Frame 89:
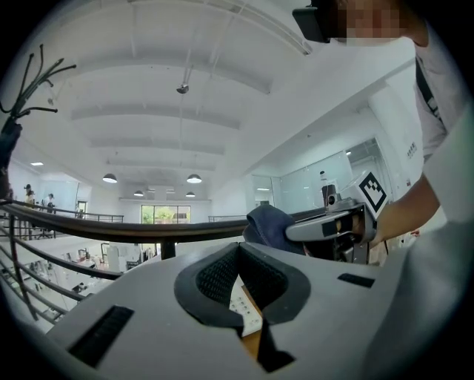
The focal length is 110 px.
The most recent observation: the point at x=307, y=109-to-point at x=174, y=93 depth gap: 0.33 metres
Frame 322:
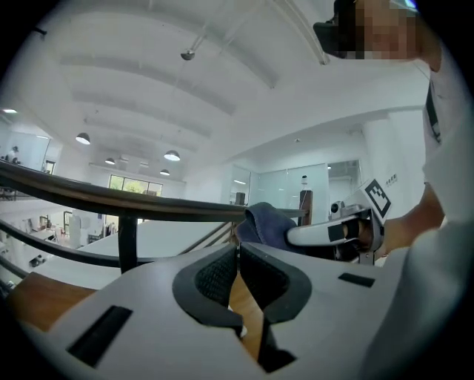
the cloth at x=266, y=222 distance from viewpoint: 0.15 metres
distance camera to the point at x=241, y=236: 0.15 metres
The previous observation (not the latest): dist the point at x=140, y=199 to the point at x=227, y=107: 6.71 metres
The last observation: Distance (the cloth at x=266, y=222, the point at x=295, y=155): 4.68 metres
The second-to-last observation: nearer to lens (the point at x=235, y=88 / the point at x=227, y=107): the point at x=235, y=88
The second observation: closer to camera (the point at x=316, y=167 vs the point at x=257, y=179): the point at x=316, y=167
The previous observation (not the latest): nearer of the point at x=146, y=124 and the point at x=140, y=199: the point at x=146, y=124
